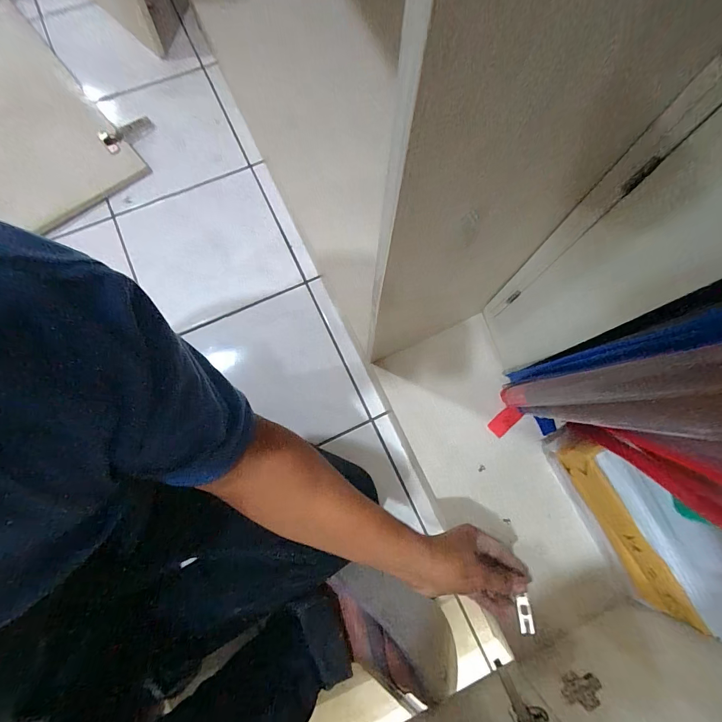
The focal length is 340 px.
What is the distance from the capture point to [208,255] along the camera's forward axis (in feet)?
2.155

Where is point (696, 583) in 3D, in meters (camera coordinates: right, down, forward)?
(0.359, 0.238, 0.366)

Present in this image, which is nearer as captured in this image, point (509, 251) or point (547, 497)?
point (509, 251)

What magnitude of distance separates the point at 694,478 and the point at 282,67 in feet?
2.700

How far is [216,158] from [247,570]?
75.0 centimetres

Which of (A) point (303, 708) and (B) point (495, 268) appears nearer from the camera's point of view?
(B) point (495, 268)

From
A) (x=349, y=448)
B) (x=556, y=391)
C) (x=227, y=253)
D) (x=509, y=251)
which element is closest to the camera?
(x=509, y=251)

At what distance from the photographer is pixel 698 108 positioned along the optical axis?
8.10 inches

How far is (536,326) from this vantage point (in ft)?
1.386

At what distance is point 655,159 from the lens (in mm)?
233

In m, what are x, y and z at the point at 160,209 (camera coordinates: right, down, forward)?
(-0.400, -0.302, 0.687)

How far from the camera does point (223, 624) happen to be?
459 millimetres

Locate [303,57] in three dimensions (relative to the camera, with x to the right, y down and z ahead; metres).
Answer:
(-0.093, -0.492, 0.560)

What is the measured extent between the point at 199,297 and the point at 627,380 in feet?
2.078

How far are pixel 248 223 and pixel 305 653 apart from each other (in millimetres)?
707

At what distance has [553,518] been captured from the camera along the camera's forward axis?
0.477 metres

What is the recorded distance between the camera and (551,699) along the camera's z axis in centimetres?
37.3

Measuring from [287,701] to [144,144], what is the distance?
3.221ft

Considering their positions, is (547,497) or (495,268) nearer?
(495,268)

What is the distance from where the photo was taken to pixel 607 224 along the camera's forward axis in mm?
282

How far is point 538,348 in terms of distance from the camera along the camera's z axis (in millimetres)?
432

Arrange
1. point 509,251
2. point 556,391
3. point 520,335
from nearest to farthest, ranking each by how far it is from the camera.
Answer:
point 509,251 → point 556,391 → point 520,335

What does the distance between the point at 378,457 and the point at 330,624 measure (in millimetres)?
238
